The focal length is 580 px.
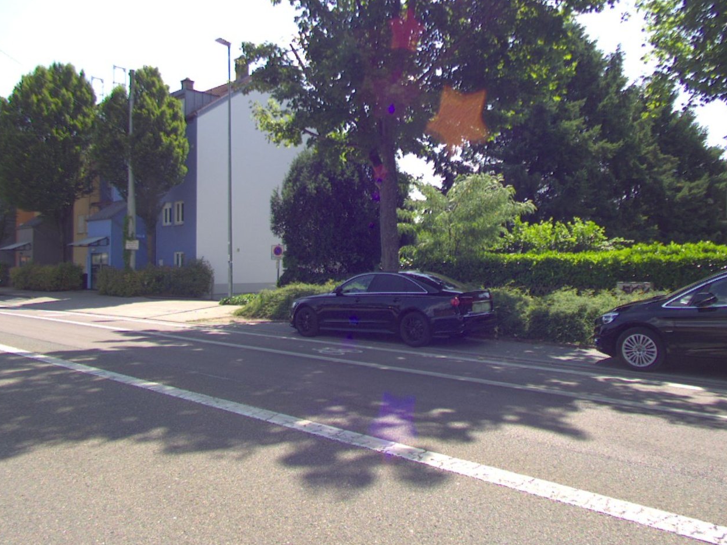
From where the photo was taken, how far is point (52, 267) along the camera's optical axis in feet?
130

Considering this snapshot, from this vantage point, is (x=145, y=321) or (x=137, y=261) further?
(x=137, y=261)

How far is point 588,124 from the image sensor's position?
3561cm

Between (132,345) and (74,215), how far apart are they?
33720 mm

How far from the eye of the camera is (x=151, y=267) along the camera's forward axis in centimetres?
2804

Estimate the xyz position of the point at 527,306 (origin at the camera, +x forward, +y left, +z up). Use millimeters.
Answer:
(13086, -3666, -729)

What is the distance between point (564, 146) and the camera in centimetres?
2963

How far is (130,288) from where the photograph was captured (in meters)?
27.3

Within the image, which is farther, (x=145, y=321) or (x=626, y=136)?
(x=626, y=136)

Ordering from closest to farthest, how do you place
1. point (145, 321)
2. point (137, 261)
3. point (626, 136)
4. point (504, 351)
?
point (504, 351) < point (145, 321) < point (137, 261) < point (626, 136)

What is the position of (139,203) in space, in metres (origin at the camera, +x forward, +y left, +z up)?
(28.44, 11.04, 3.30)

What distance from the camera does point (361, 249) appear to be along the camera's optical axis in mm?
21350

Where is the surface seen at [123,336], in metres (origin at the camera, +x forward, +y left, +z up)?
(12.91, 5.31, -1.36)

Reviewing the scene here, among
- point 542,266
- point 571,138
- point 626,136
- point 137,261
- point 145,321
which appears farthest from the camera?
point 626,136

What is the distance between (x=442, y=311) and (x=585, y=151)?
22775 mm

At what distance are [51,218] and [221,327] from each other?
2559cm

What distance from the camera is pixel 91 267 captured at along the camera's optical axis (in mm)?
33058

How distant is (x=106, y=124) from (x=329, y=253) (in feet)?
48.8

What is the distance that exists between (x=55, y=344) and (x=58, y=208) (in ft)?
86.0

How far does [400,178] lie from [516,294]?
15.3 feet

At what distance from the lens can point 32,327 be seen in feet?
47.6

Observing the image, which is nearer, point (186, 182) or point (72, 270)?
point (186, 182)

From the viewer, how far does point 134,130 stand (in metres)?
26.9
